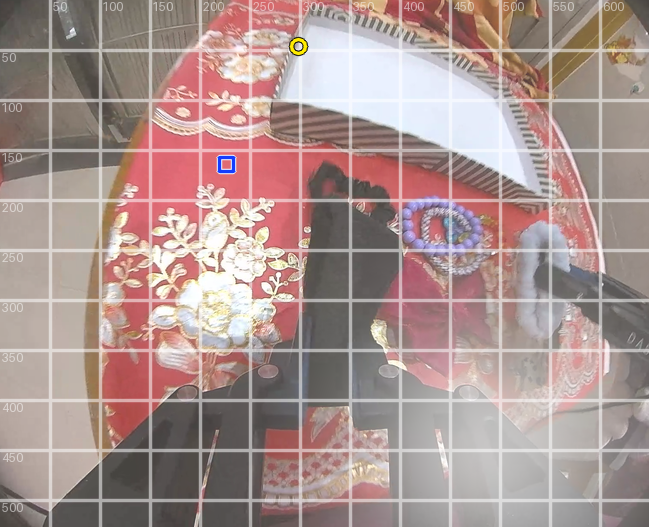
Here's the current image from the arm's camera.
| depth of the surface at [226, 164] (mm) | 178 |
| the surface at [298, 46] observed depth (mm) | 223 |
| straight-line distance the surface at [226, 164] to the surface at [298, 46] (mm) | 182 |
